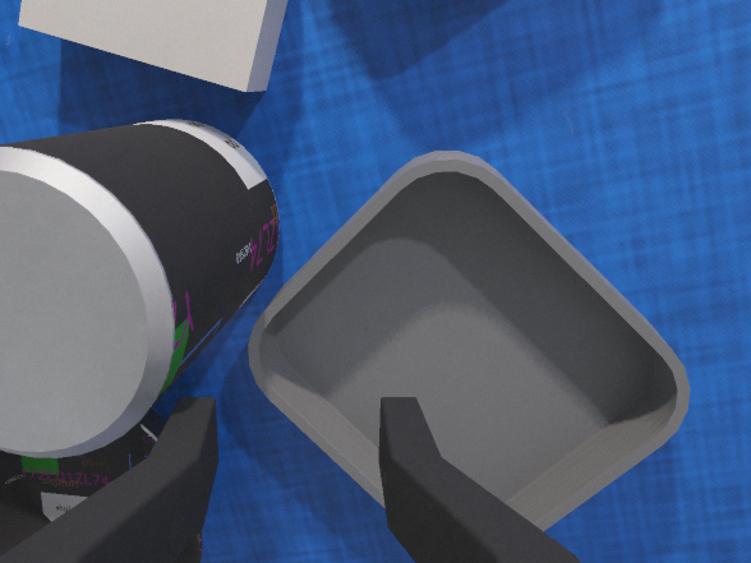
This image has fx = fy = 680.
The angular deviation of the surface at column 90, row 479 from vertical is 90°.
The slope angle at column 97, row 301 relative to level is 0°.
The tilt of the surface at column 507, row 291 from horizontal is 0°.
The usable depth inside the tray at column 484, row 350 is 0.024m.
